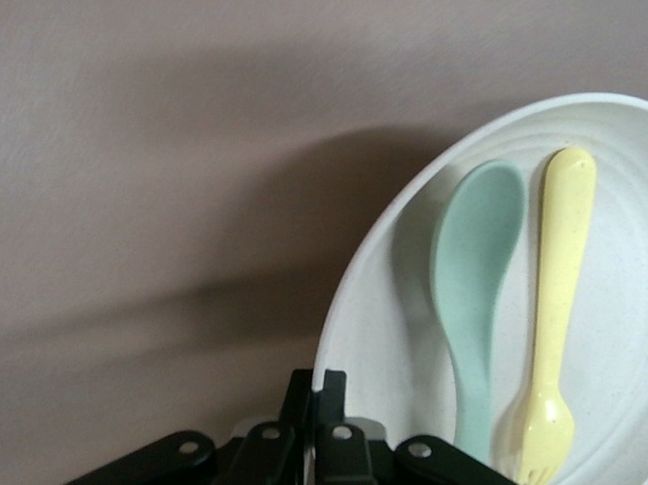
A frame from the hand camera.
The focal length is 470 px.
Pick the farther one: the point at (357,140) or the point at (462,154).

point at (357,140)

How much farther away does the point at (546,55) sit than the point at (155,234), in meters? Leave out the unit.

0.035

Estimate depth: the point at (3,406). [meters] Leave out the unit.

0.180

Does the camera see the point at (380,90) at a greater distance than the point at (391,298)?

yes

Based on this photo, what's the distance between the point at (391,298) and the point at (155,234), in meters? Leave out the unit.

0.092

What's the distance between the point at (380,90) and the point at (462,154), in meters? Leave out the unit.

0.058

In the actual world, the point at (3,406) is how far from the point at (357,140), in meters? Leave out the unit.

0.170

